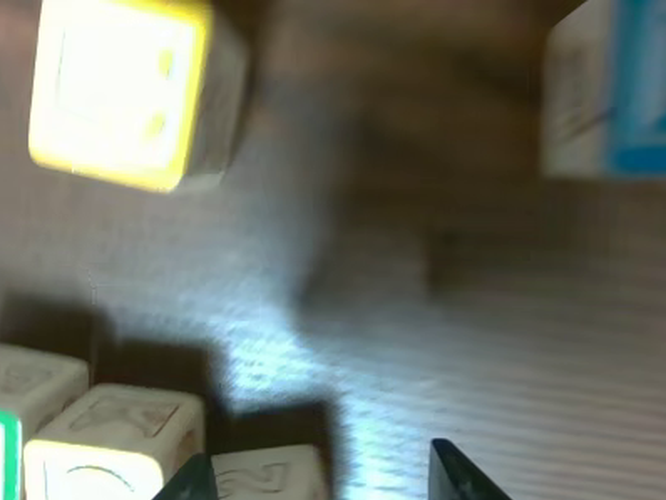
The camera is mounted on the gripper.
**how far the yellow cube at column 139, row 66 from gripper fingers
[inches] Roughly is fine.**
3

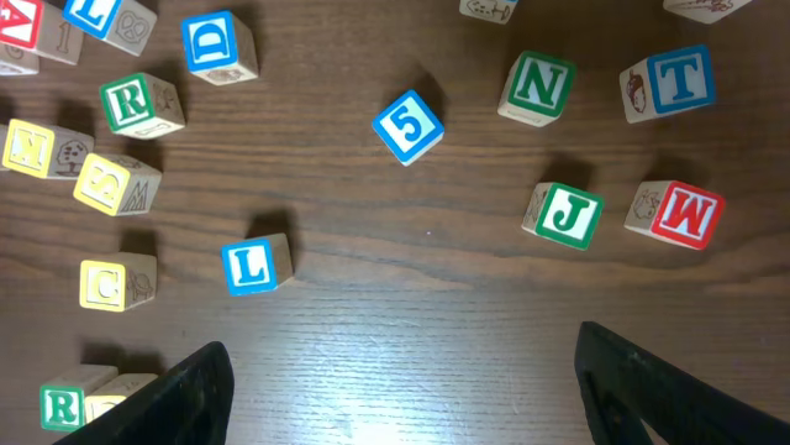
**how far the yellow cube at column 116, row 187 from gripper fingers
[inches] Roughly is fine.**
9

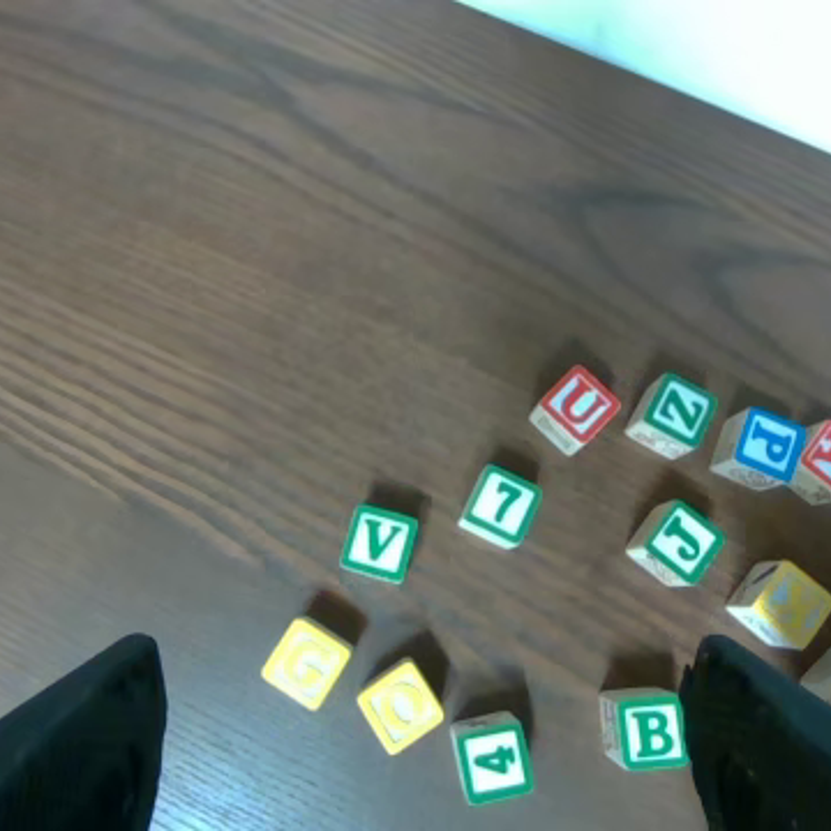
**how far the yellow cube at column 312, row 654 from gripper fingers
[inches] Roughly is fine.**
10

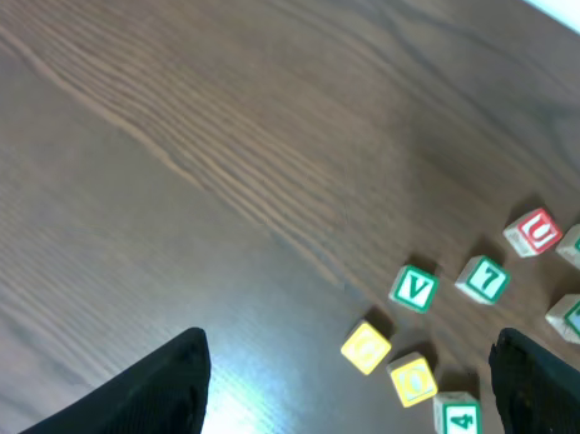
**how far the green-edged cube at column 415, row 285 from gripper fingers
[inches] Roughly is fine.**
10

